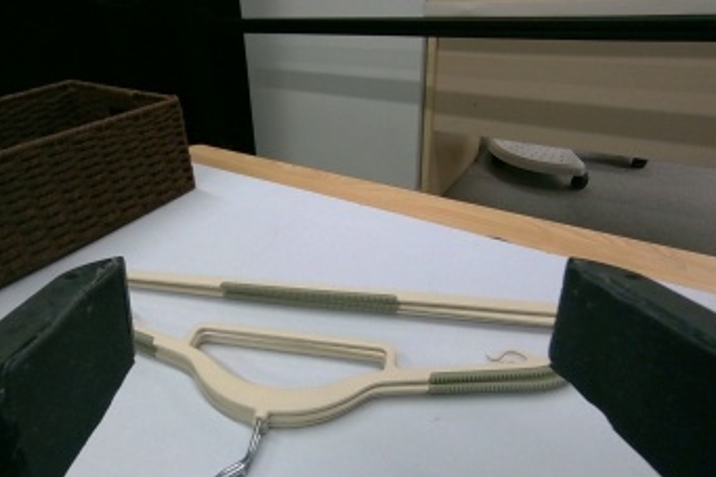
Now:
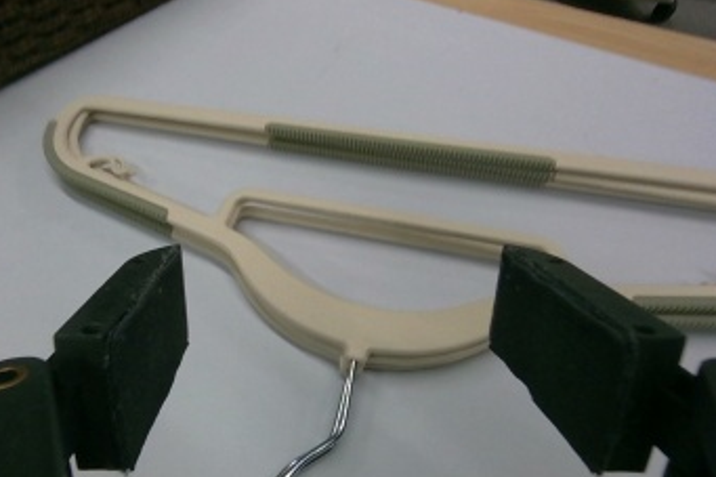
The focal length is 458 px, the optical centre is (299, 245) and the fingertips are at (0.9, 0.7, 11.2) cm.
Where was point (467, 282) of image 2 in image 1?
[340, 373]
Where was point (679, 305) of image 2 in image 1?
[456, 377]
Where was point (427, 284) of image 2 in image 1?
[314, 375]
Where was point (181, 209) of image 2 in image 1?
[163, 337]
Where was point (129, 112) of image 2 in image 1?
[133, 278]
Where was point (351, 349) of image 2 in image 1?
[258, 412]
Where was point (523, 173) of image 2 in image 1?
[380, 305]
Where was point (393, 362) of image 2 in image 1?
[284, 420]
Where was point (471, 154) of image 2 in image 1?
[349, 295]
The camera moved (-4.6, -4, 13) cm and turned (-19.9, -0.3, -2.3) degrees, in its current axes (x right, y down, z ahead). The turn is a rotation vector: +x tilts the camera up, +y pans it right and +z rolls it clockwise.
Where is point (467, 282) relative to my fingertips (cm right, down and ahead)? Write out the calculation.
Match in image 1: (340, 373)
Lens distortion: small
With the camera's turn undone = (340, 373) rotated by (19.9, 0.3, 2.3) degrees = (339, 212)
Parallax in x = 339 - 467 = -128 px
Pixels from centre = 339 - 299 = 40 px
Depth = (focal length × move right - pixels from centre × move ahead) / parallax = (458 × (-4.6) - 40 × 13) / (-128) = (-2106.8 - 520) / (-128) = -2626.8 / (-128) = 20.5 cm
Right of the camera = (x - centre x) × depth / focal length = (467 - 299) × 20.5 / 458 = 7.5 cm
Down from the camera = (y - centre y) × depth / focal length = (282 - 245) × 20.5 / 458 = 1.7 cm
Offset = (right, down, depth) - fingertips = (7.5, 1.7, 20.5) - (0.9, 0.7, 11.2) = (6.6, 1.0, 9.3) cm
Between the fingers? no
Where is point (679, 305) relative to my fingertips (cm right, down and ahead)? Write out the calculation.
Match in image 1: (456, 377)
Lens distortion: small
With the camera's turn undone = (456, 377) rotated by (19.9, 0.3, 2.3) degrees = (450, 220)
Parallax in x = 450 - 679 = -229 px
Pixels from centre = 450 - 299 = 151 px
Depth = (focal length × move right - pixels from centre × move ahead) / parallax = (458 × (-4.6) - 151 × 13) / (-229) = (-2106.8 - 1963) / (-229) = -4069.8 / (-229) = 17.8 cm
Right of the camera = (x - centre x) × depth / focal length = (679 - 299) × 17.8 / 458 = 14.8 cm
Down from the camera = (y - centre y) × depth / focal length = (305 - 245) × 17.8 / 458 = 2.3 cm
Offset = (right, down, depth) - fingertips = (14.8, 2.3, 17.8) - (0.9, 0.7, 11.2) = (13.9, 1.6, 6.6) cm
Between the fingers? no
